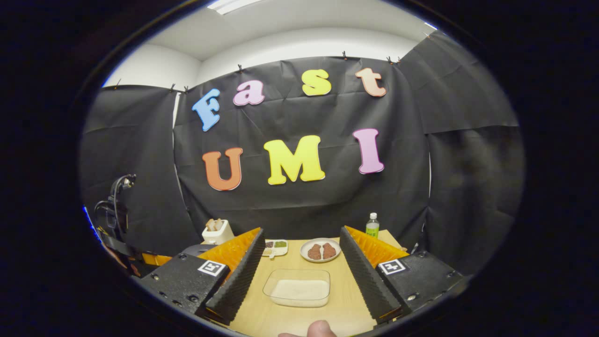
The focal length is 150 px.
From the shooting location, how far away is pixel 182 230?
776mm

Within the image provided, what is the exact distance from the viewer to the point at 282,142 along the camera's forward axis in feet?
3.06

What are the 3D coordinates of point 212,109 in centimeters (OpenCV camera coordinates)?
(-65.2, -52.7, 89.5)

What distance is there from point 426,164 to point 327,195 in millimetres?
774

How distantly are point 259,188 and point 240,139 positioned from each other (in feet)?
1.28

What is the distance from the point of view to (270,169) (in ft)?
3.08

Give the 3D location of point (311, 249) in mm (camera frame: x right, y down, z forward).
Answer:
(61, 453, 677)

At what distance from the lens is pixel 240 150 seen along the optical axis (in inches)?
36.50

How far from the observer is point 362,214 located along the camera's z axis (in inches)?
34.77

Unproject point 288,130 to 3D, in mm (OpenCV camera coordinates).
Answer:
(-77, -297, 925)

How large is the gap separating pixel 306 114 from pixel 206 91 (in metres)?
0.88

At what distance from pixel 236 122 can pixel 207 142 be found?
0.889 ft

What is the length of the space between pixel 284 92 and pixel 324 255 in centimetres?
112.9

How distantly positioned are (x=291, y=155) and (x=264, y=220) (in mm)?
517

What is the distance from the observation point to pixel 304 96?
2.972 feet

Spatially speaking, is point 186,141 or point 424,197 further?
point 186,141

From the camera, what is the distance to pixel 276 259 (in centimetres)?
62.7

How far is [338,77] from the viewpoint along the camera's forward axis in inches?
34.91

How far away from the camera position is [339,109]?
898 mm
